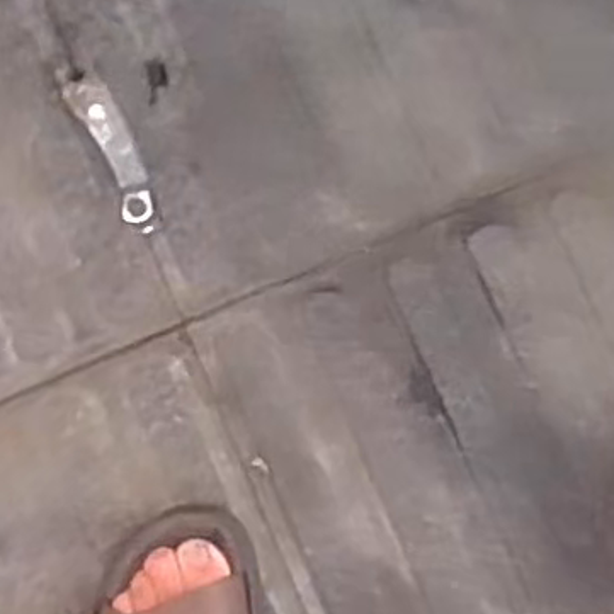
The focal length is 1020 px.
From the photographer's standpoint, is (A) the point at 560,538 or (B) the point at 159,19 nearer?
(A) the point at 560,538

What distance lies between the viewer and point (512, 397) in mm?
662

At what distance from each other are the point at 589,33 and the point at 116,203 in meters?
0.341

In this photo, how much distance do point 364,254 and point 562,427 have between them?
0.569ft

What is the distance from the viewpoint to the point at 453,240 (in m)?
0.680

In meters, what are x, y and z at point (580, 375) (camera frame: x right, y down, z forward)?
(0.182, 0.045, 0.665)

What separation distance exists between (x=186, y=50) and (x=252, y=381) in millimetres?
228

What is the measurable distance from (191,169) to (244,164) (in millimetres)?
35

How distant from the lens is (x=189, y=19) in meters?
0.710

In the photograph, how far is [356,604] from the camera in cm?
65.3

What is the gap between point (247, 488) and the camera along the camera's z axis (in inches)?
26.20

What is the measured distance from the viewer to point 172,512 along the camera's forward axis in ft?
2.150

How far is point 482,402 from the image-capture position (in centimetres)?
66.0

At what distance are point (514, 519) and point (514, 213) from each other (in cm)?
20.3

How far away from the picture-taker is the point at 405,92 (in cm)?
69.3

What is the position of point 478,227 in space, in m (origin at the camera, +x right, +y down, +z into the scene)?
(0.116, -0.053, 0.681)

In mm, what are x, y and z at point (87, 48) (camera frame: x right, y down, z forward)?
(-145, -171, 704)

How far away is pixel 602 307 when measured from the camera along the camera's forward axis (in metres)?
0.674

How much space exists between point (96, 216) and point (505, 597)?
14.33 inches
